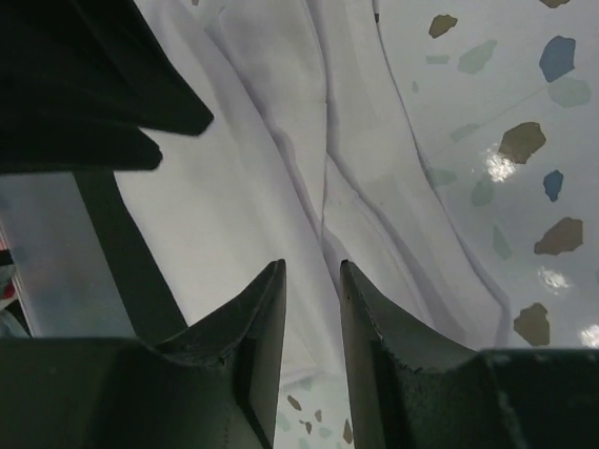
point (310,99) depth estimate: 0.229 metres
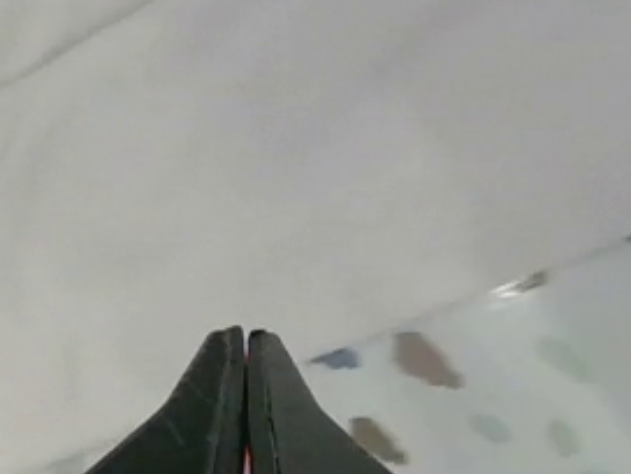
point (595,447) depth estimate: 0.237 metres
